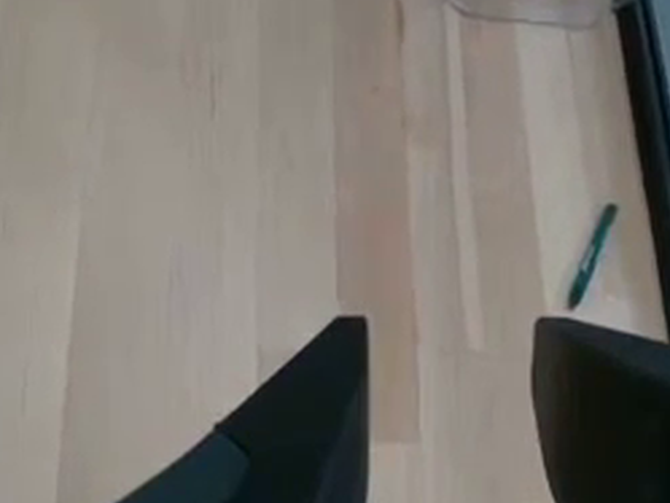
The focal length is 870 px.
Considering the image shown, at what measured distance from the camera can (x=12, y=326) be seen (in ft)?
1.330

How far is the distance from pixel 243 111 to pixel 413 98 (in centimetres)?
11.8

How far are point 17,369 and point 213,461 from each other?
14.24 inches

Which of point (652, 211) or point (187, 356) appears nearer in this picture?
point (187, 356)

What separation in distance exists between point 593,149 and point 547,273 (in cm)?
11.0

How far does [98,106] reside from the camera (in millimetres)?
457

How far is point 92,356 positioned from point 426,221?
0.211m

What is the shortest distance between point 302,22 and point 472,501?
29.7cm

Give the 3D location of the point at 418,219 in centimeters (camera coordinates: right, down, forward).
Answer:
(5.0, -2.0, 52.2)

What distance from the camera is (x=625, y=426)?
0.081m

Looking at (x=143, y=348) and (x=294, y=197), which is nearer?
(x=143, y=348)

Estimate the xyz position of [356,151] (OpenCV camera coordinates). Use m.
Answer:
(0.013, -0.059, 0.518)

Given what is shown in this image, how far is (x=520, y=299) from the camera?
0.536m

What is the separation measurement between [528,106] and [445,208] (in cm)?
11.3

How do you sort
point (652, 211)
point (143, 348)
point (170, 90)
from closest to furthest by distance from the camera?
point (143, 348) < point (170, 90) < point (652, 211)

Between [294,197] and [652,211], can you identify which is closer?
[294,197]

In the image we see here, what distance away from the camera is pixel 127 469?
409 millimetres

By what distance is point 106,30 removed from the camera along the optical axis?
18.65 inches

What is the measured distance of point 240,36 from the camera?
1.671ft

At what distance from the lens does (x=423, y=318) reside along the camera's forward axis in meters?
0.502

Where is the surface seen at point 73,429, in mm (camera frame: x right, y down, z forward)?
(-119, 81, 403)

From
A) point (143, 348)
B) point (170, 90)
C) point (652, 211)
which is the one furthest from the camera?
point (652, 211)

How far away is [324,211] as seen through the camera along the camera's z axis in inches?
19.53
